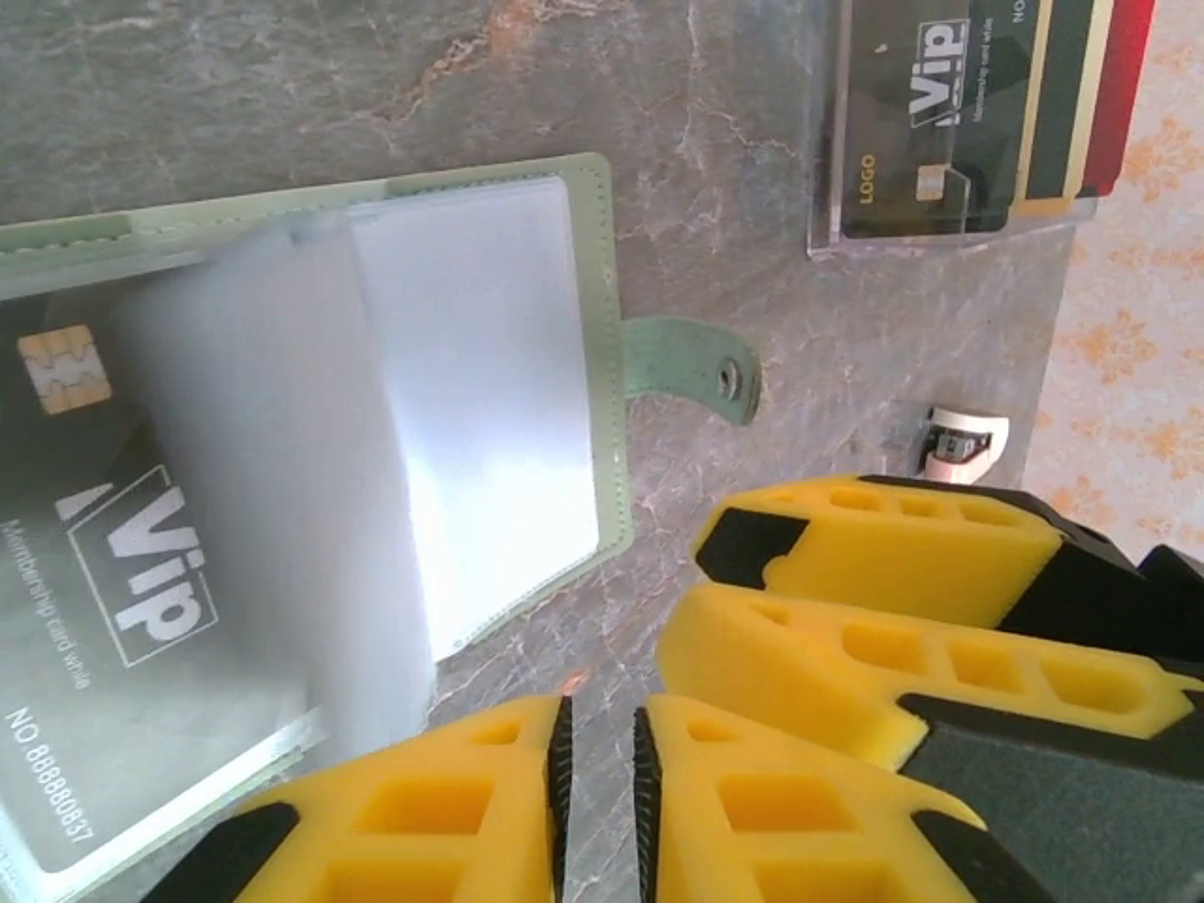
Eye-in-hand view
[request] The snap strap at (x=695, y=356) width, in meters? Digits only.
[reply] 0.019
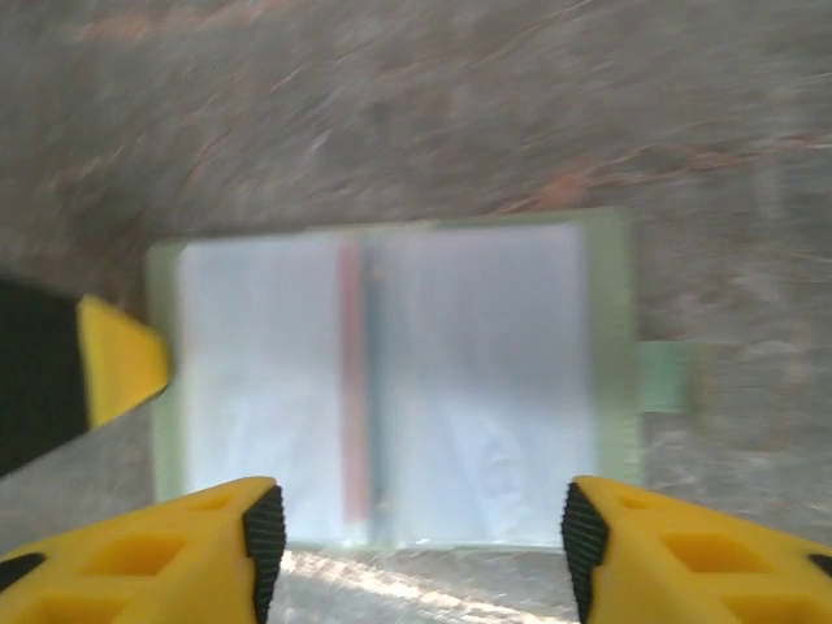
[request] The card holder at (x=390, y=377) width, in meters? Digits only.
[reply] 0.102
